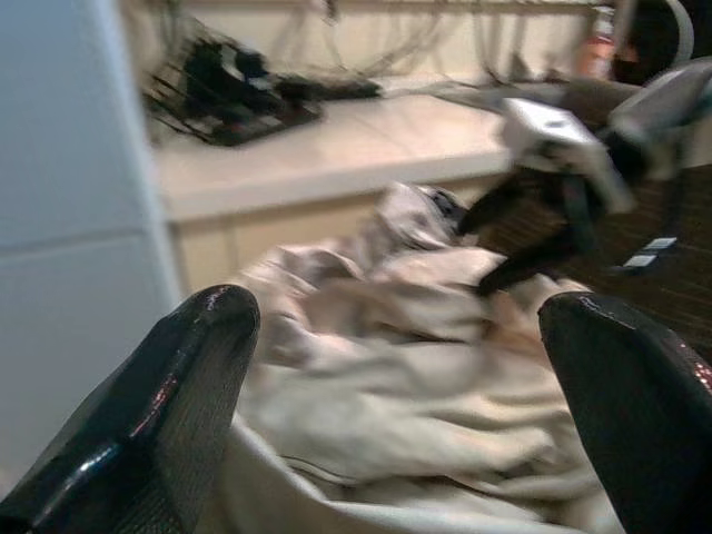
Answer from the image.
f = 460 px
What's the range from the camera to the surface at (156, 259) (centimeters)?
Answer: 29.8 cm
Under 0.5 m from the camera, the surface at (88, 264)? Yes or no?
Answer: Yes
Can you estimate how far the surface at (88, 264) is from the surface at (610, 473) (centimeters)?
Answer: 29.0 cm
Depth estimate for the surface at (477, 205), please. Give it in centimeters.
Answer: 37.1 cm
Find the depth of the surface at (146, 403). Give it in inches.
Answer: 2.4 in
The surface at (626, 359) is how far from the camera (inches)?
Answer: 2.9 in
